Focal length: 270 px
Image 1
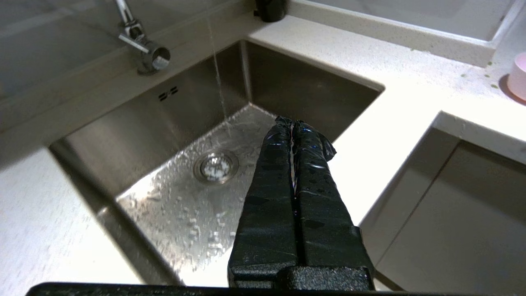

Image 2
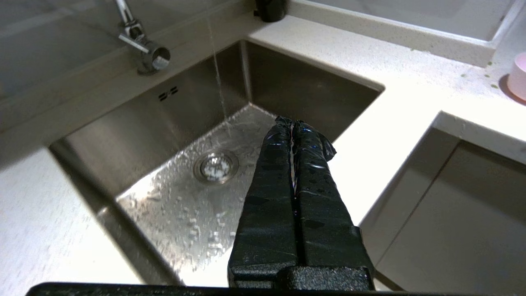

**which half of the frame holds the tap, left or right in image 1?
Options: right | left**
left

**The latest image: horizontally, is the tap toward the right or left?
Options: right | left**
left

